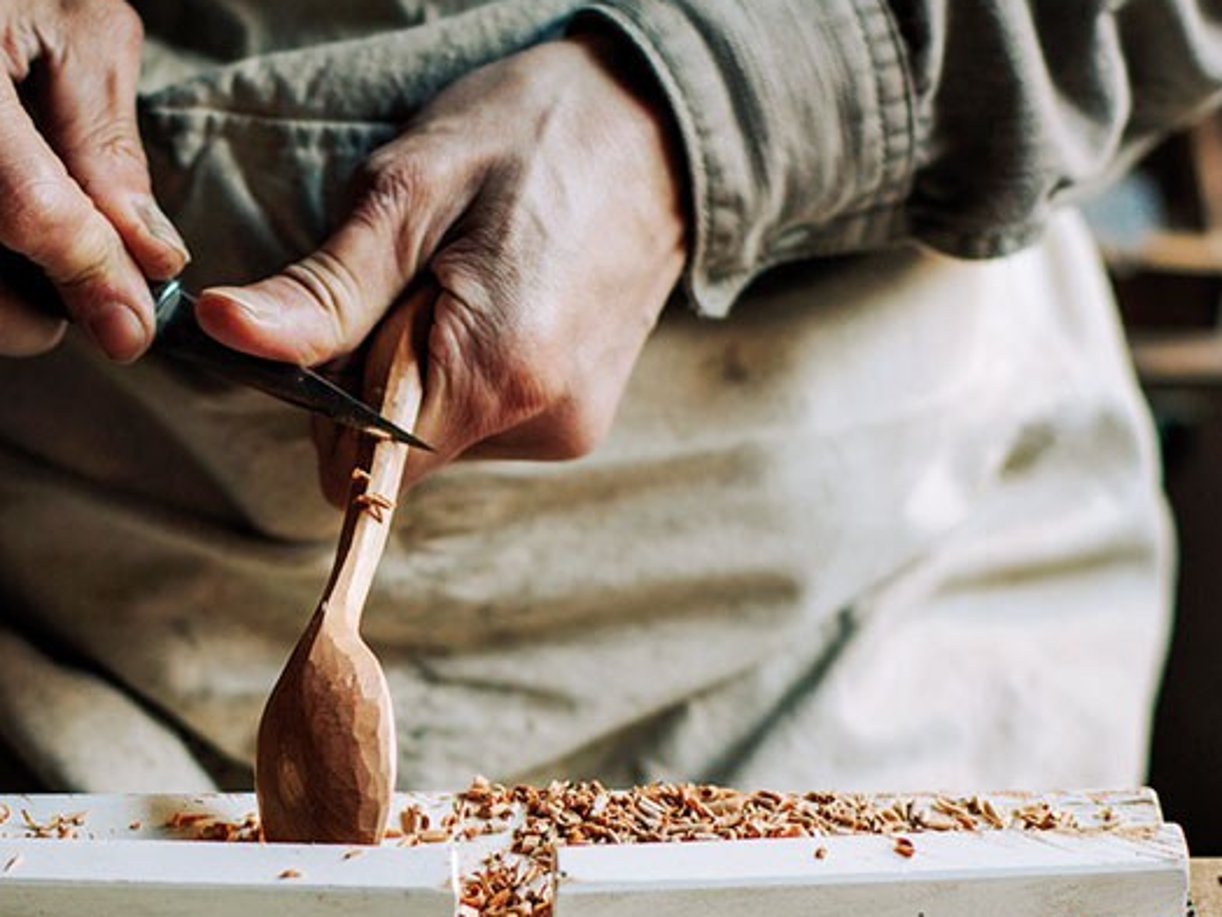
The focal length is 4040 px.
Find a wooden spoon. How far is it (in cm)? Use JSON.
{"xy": [332, 656], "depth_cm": 98.6}
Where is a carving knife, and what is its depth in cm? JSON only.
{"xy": [185, 337], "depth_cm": 104.5}
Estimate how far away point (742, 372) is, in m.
1.152
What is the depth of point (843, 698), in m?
1.165
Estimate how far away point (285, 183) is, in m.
1.095
